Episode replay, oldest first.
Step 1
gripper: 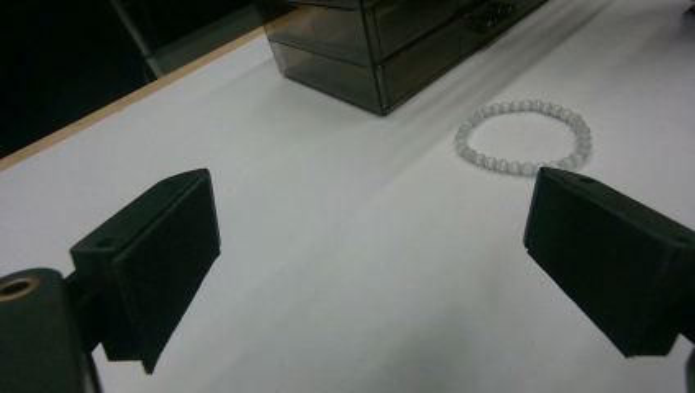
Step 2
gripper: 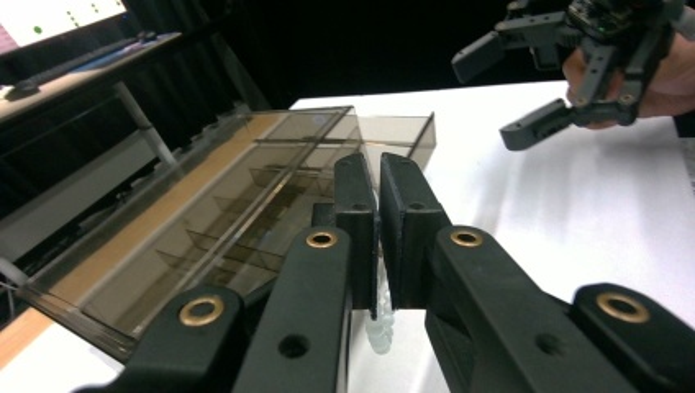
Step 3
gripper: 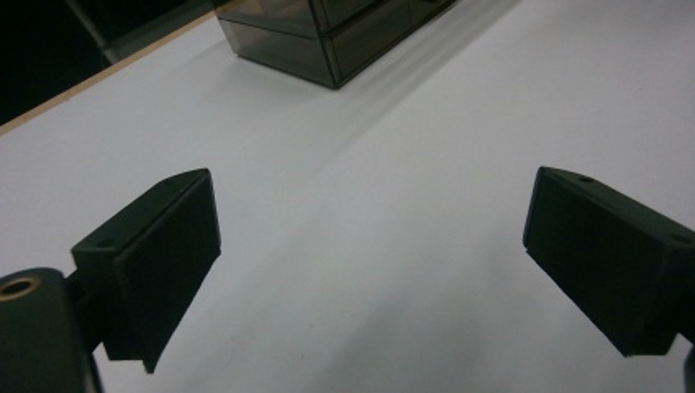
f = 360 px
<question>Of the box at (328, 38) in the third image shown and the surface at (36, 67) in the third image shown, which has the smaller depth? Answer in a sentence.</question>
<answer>The closer one is the box at (328, 38) in the third image shown.</answer>
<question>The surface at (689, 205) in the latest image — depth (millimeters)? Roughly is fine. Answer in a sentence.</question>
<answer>It's 126 mm away.</answer>
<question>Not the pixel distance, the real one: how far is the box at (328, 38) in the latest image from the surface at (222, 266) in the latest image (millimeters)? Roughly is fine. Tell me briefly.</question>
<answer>Around 144 mm.</answer>
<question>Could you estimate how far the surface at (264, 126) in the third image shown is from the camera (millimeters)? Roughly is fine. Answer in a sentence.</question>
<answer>I'd estimate 229 mm.</answer>
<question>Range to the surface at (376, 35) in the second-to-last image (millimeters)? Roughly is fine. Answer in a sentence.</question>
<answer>That's 1060 mm.</answer>
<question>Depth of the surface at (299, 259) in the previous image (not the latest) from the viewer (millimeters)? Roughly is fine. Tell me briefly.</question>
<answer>Estimated at 69 mm.</answer>
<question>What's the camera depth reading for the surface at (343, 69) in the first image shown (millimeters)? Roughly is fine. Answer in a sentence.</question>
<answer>It's 239 mm away.</answer>
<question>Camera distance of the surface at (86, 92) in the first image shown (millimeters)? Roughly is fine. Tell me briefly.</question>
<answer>1447 mm, roughly.</answer>
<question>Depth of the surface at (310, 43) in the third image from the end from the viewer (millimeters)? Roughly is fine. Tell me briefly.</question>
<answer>252 mm or so.</answer>
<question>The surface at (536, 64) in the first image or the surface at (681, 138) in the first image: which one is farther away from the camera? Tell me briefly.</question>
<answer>The surface at (536, 64) in the first image, I'd say.</answer>
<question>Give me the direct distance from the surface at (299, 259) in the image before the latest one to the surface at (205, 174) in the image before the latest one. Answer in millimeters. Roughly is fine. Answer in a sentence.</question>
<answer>The distance is about 272 mm.</answer>
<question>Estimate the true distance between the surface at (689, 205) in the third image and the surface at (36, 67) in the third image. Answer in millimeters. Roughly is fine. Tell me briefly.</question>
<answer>1820 mm or so.</answer>
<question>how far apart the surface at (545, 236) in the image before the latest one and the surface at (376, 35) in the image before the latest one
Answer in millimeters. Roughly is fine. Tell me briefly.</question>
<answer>About 944 mm, straight-line.</answer>
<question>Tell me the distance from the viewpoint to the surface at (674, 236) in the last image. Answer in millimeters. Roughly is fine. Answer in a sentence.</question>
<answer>The surface at (674, 236) in the last image sits about 61 mm away.</answer>
